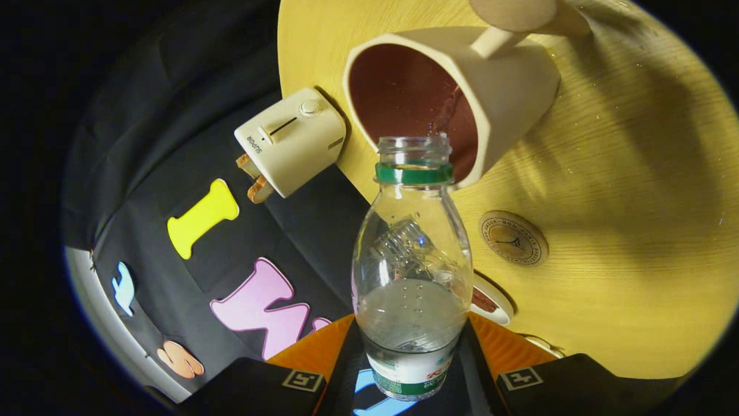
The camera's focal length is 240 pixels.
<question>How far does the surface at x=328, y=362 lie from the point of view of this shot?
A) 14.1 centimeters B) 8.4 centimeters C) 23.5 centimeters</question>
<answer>B)</answer>
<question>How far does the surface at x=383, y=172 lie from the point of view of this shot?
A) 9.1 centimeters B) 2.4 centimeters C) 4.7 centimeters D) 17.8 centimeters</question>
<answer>A)</answer>
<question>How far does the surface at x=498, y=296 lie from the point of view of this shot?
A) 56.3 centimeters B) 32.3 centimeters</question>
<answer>B)</answer>
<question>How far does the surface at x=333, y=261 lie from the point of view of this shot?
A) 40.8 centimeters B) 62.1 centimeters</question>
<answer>B)</answer>
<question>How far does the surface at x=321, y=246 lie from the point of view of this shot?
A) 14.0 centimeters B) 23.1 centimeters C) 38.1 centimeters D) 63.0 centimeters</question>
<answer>D)</answer>
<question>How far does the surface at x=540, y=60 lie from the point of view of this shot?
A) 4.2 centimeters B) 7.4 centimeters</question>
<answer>B)</answer>
